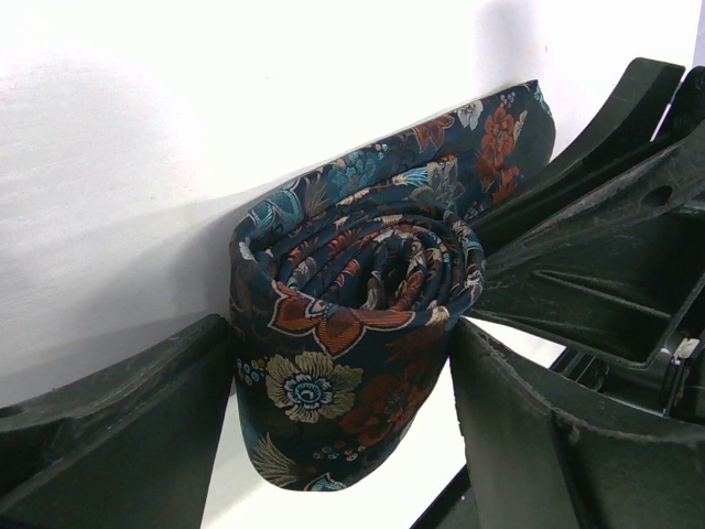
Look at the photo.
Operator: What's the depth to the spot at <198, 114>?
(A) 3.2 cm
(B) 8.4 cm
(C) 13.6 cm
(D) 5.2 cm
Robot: (C) 13.6 cm
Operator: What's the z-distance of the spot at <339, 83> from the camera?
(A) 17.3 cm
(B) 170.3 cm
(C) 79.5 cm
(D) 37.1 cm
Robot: (A) 17.3 cm
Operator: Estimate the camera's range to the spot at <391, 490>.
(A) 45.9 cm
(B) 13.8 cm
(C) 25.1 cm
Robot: (C) 25.1 cm
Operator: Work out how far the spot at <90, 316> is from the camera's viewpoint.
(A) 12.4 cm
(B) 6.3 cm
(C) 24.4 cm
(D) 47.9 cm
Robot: (A) 12.4 cm
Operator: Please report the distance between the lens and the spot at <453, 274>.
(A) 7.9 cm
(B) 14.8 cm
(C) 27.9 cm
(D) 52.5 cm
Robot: (B) 14.8 cm
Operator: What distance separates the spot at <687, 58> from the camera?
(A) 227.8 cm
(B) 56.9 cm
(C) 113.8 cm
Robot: (B) 56.9 cm
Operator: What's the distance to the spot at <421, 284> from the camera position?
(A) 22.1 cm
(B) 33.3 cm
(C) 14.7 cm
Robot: (C) 14.7 cm
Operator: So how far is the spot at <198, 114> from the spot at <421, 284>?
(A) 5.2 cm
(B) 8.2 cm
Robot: (B) 8.2 cm
